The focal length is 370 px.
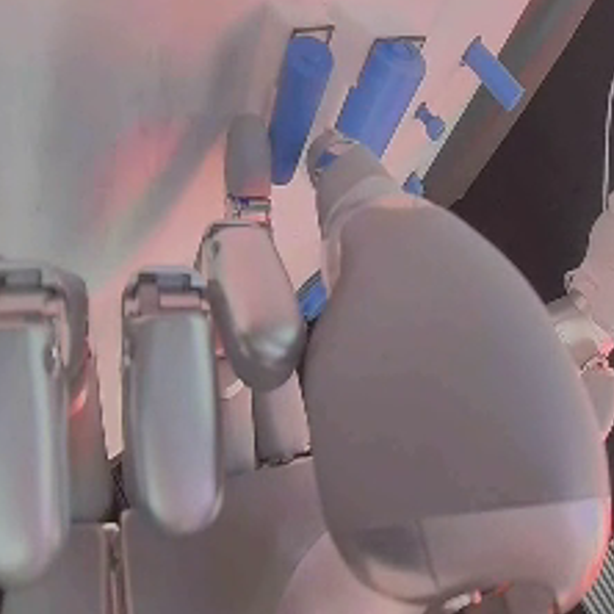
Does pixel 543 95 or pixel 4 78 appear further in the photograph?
pixel 543 95

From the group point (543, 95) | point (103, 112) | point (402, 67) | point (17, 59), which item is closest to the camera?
point (17, 59)

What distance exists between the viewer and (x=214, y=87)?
109 millimetres

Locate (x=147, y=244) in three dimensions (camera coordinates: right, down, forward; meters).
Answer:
(-0.065, -0.019, 0.143)

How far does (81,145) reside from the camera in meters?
0.090

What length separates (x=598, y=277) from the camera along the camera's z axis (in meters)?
0.278

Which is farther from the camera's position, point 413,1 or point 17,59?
point 413,1

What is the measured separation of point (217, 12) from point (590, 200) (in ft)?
2.493

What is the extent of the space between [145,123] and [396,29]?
0.118 meters

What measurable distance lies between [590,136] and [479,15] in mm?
537

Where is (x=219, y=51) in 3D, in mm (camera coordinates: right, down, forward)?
(-27, -61, 100)

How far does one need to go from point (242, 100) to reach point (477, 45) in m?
0.169

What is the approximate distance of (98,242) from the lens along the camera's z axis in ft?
0.399

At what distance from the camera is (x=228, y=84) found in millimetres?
112

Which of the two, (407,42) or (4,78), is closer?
(4,78)

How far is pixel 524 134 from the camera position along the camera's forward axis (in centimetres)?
62.2

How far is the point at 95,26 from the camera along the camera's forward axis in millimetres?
69

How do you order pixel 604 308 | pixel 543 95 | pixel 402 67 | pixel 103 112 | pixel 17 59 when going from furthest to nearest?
1. pixel 543 95
2. pixel 604 308
3. pixel 402 67
4. pixel 103 112
5. pixel 17 59

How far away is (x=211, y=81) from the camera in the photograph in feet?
0.349

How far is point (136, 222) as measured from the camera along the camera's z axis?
129 mm

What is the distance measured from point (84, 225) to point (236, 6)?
0.075 m

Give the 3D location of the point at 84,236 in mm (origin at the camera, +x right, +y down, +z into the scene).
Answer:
(-77, -18, 115)

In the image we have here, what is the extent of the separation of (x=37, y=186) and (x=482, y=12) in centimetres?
24.8
